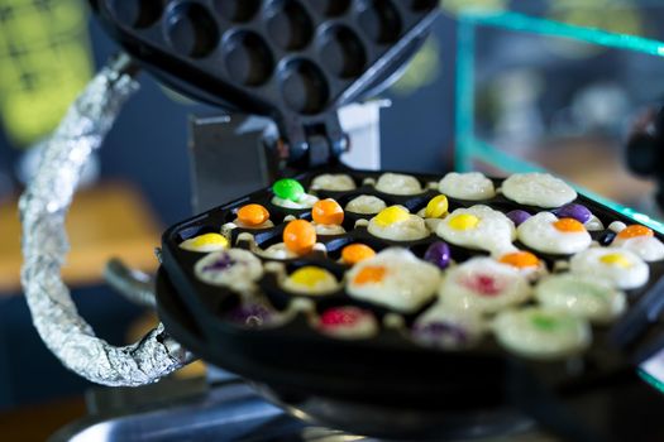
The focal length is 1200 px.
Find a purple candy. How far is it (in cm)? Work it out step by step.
Location: (573, 212)
Edges: (553, 210), (591, 215)
Apparent size = sqrt((591 - 553)^2 + (215 - 210)^2) = 38 px
Real size ≈ 1.4 cm
Distance from the camera = focal length * real size / apparent size = 1200 * 1.4 / 38 = 44.2 cm
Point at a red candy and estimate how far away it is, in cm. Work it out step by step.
Location: (342, 317)
Edges: (320, 320), (366, 313)
Apparent size = sqrt((366 - 320)^2 + (320 - 313)^2) = 47 px
Real size ≈ 1.5 cm
Distance from the camera = focal length * real size / apparent size = 1200 * 1.5 / 47 = 38.3 cm
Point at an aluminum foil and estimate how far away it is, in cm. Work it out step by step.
Location: (55, 245)
Edges: (95, 76), (95, 382)
Apparent size = 382 - 76 = 306 px
Real size ≈ 13.7 cm
Distance from the camera = focal length * real size / apparent size = 1200 * 13.7 / 306 = 53.7 cm
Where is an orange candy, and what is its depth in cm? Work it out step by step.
Location: (520, 259)
Edges: (500, 259), (539, 260)
Apparent size = sqrt((539 - 500)^2 + (260 - 259)^2) = 39 px
Real size ≈ 1.3 cm
Distance from the camera = focal length * real size / apparent size = 1200 * 1.3 / 39 = 40.0 cm
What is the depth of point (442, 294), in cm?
39.2
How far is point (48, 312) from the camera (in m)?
0.504
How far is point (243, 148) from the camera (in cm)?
55.6
